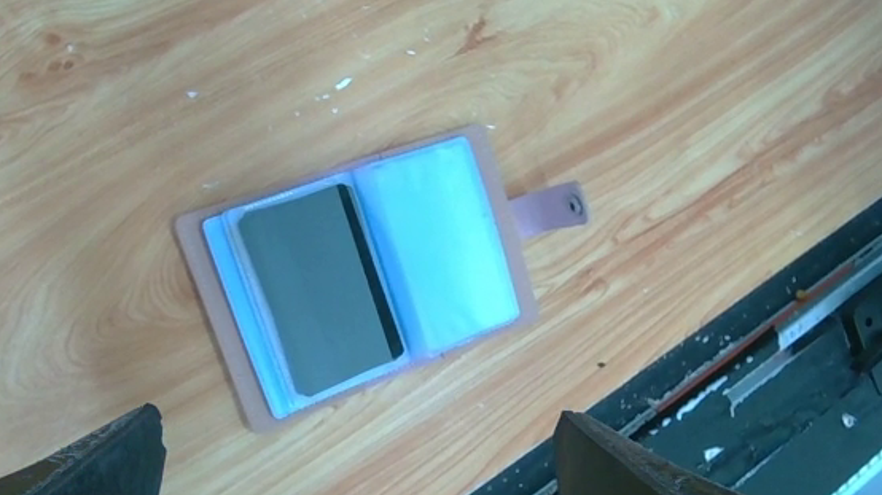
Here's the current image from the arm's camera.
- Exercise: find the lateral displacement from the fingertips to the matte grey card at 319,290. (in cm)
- 2.0 cm to the left.
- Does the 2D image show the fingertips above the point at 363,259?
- No.
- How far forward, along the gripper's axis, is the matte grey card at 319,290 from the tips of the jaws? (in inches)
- About 5.4 in along the axis.
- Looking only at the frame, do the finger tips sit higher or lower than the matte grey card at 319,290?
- In the frame, the finger tips appear lower than the matte grey card at 319,290.
